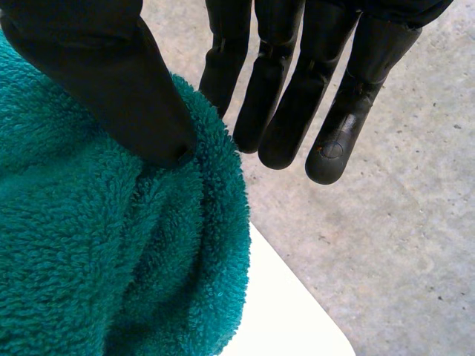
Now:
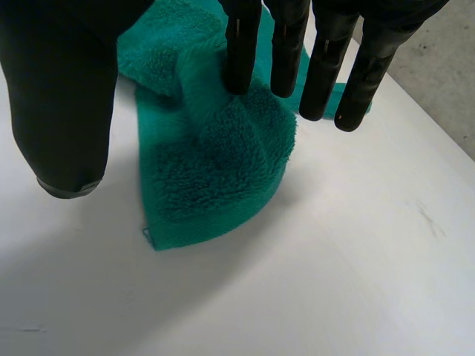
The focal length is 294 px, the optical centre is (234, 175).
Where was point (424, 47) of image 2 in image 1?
[254, 177]
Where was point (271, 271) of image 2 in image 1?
out of view
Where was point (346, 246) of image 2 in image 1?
out of view
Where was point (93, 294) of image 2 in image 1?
out of view
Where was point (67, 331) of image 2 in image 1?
out of view
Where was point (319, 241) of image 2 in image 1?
out of view
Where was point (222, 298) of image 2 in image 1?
out of view
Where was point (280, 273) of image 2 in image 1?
out of view
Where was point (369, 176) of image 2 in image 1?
out of view
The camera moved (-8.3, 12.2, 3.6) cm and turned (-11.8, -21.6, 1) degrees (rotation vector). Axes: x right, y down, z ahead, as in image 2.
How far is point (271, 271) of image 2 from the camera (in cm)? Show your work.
In image 1: out of view, so can't triangulate
Depth ≈ 16.4 cm
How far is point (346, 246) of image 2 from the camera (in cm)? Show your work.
In image 1: out of view, so can't triangulate
Depth ≈ 21.0 cm
